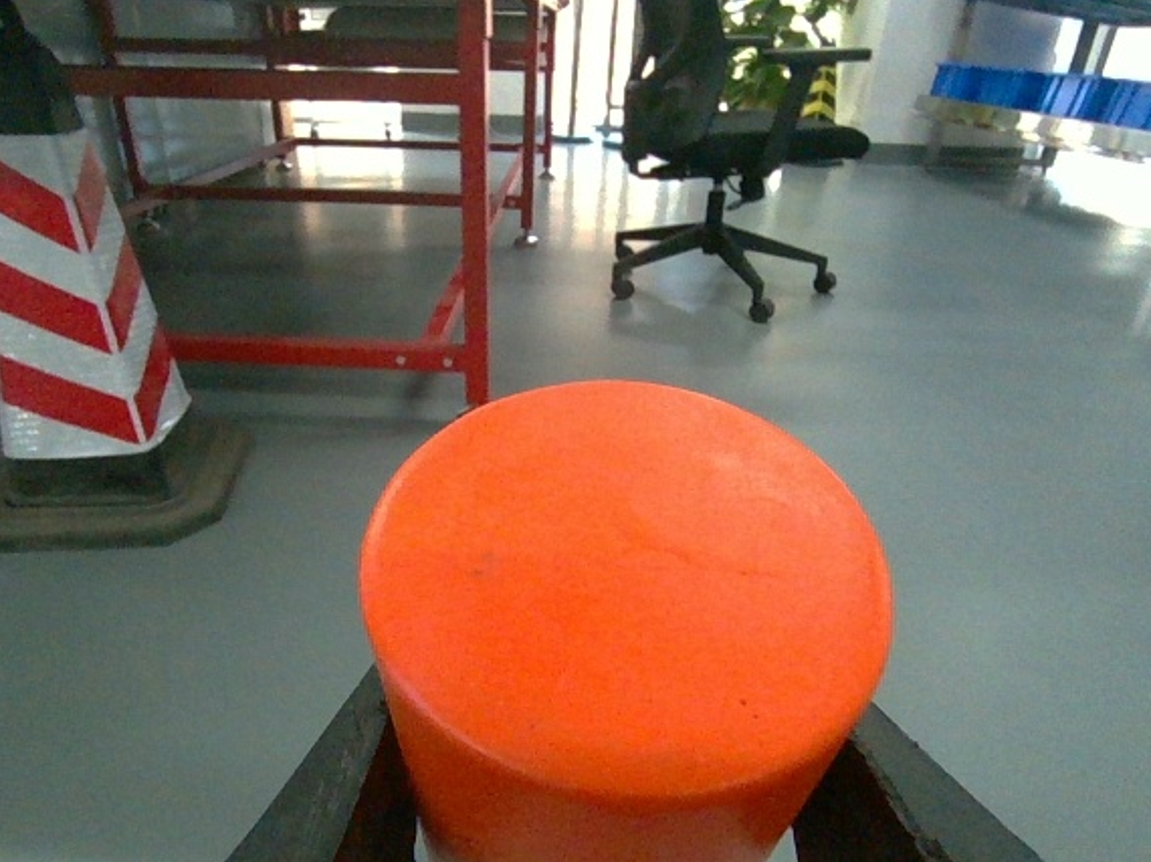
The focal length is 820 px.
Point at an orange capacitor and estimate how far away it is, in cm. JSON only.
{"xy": [626, 592], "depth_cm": 6.7}
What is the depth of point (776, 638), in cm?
6.5
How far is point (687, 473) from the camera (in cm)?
7.4
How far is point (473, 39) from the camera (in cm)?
116.5
